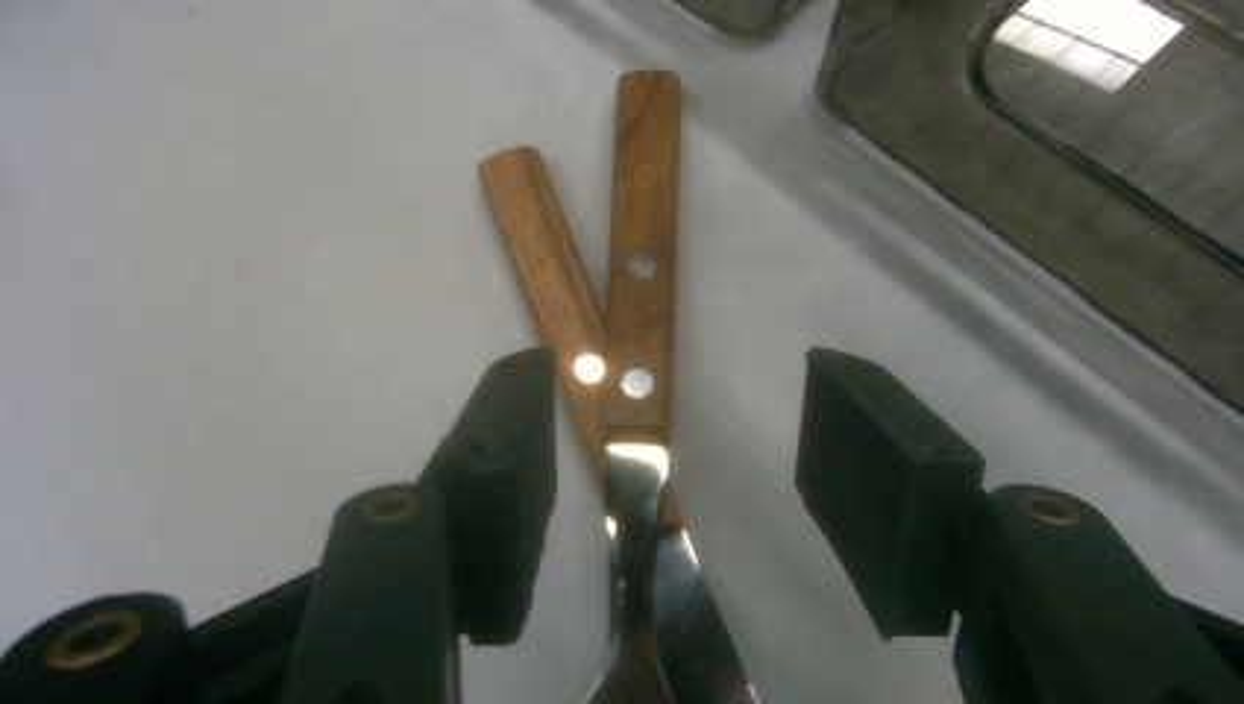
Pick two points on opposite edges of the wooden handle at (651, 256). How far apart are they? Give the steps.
Actual size ~ 1.3 cm
Endpoints: (612, 255), (673, 257)
Size in the image = sqrt((673 - 612)**2 + (257 - 255)**2) = 61 px
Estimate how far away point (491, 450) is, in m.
0.074
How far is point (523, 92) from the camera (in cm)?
17.5
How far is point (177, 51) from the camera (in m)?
0.189
